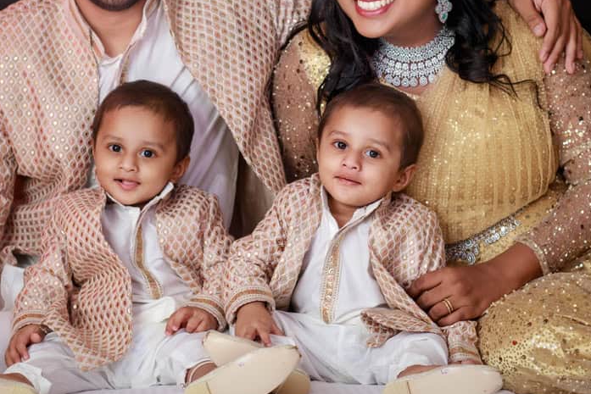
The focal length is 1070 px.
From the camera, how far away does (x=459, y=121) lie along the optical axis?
2.20m

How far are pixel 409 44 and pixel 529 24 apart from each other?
25 centimetres

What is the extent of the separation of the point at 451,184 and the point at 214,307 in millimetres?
565

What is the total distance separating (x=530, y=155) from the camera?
2.19 metres

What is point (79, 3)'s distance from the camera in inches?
90.0

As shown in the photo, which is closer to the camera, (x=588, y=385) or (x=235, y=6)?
(x=588, y=385)

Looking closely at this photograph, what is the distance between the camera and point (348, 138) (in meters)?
2.05

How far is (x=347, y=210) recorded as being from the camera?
2.12 metres

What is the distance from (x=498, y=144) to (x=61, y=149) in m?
0.90

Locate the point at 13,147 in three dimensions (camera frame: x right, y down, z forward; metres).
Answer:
(-0.59, -0.10, 2.26)

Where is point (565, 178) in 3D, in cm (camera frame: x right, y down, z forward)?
(58, -4, 229)

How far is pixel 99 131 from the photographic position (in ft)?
6.80

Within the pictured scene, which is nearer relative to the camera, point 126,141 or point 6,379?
point 6,379

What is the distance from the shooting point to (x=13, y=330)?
1979 millimetres

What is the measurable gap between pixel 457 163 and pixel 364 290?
0.35 m

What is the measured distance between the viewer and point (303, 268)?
6.93 ft

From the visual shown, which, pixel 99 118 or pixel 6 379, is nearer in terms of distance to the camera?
pixel 6 379

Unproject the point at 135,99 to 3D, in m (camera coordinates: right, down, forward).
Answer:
(-0.31, -0.19, 2.05)

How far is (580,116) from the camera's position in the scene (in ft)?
7.17

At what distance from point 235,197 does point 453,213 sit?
1.70 feet

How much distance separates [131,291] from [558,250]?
0.84 m
